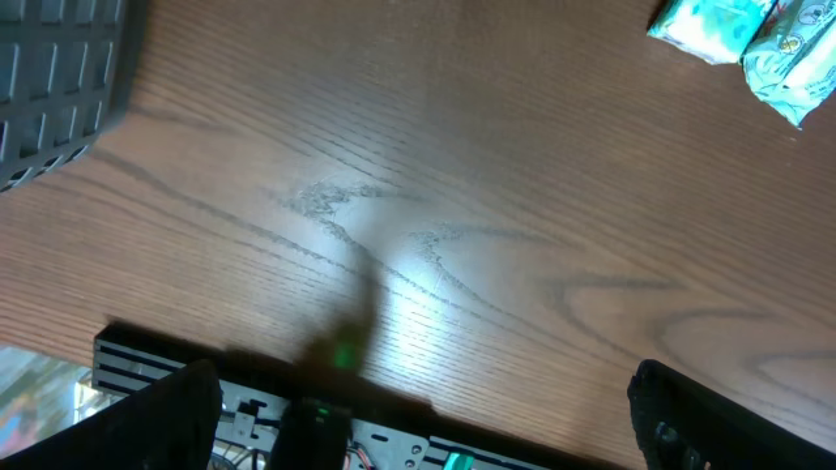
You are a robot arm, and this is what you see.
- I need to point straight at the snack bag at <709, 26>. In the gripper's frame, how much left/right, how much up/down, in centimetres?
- right by 16.7 cm, up by 7.4 cm
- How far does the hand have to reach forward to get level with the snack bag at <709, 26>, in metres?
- about 0.201 m
